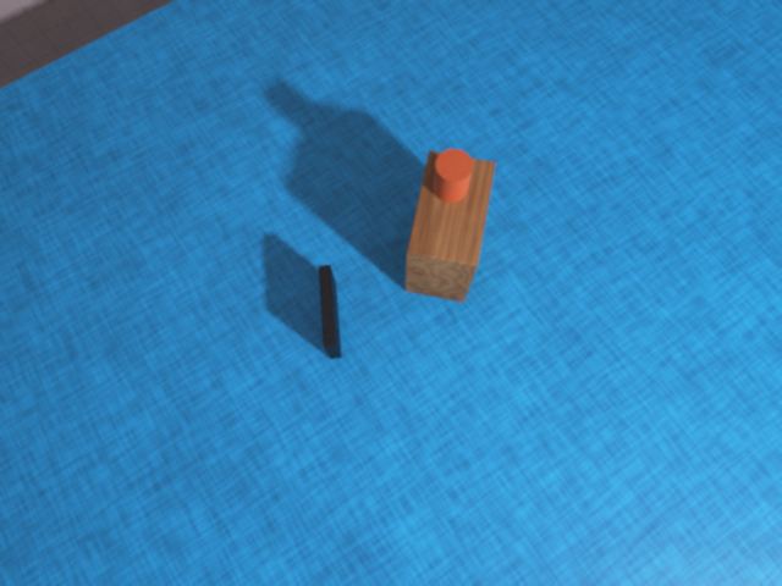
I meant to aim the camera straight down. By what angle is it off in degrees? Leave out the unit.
18

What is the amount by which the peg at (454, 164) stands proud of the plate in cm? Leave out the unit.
2.7

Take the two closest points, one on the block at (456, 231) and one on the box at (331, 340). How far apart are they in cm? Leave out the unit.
4.9

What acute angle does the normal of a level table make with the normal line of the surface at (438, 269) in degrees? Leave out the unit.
90

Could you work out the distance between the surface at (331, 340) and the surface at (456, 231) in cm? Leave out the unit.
10.4

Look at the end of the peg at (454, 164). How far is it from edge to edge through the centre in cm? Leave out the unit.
2.1

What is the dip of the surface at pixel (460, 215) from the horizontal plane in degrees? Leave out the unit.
0

